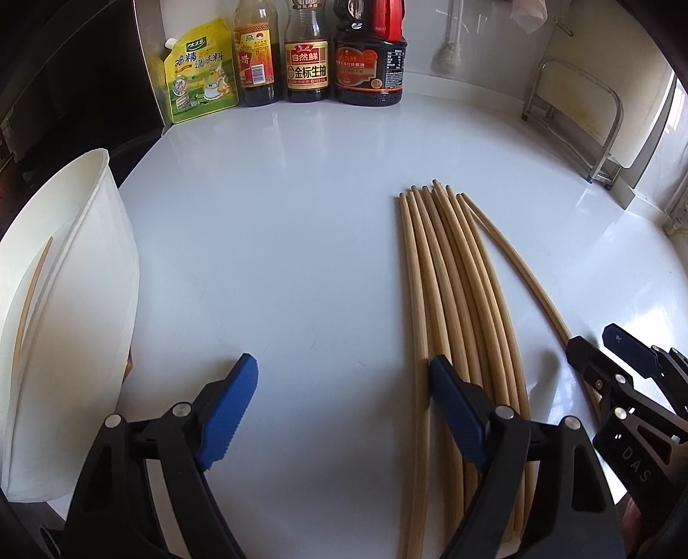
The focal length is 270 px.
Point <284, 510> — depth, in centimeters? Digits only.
8.5
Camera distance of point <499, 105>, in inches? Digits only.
13.8
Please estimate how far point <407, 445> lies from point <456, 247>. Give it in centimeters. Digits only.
12.0
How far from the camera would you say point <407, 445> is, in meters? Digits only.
0.102
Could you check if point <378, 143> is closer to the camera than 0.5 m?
yes
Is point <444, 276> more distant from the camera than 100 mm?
yes
